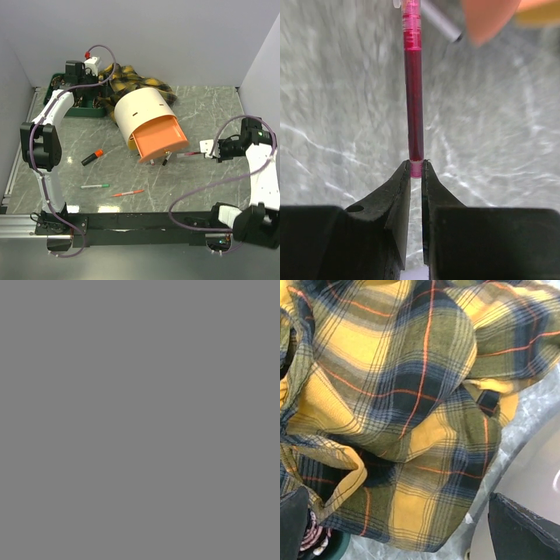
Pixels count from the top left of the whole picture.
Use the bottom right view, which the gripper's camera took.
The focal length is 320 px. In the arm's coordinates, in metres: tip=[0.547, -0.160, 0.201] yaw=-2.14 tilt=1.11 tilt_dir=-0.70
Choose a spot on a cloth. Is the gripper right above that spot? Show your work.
Cloth: at (394, 387)
Where the gripper would land: (370, 509)
Offset right in the picture ≈ 0.010 m
Offset up in the picture ≈ 0.087 m
Picture right, in the arm's axes = (cos(yaw), sin(yaw)) = (cos(-2.14), sin(-2.14)) = (-0.539, -0.842)
Picture up, in the arm's axes = (-sin(yaw), cos(yaw)) = (0.842, -0.539)
Move = offset right × picture right + offset up × picture up = 0.010 × (-0.539, -0.842) + 0.087 × (0.842, -0.539) = (0.068, -0.055) m
Target = tip + move = (0.547, -0.160) + (0.068, -0.055) = (0.615, -0.215) m
Distance to move = √(0.068² + (-0.055)²) = 0.087 m
Lined up (within 0.02 m)? 0.087 ≥ 0.02, so no
